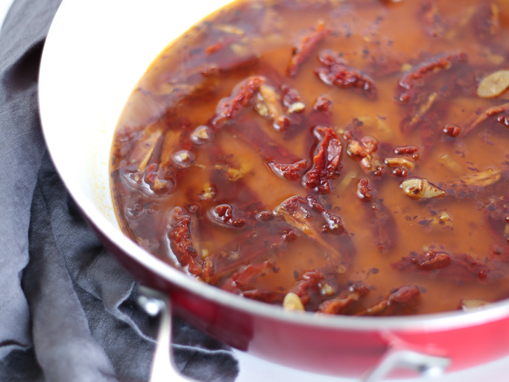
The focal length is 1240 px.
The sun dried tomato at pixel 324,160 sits 60.3 centimetres from the camera.
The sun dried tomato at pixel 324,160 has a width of 1.3 centimetres.
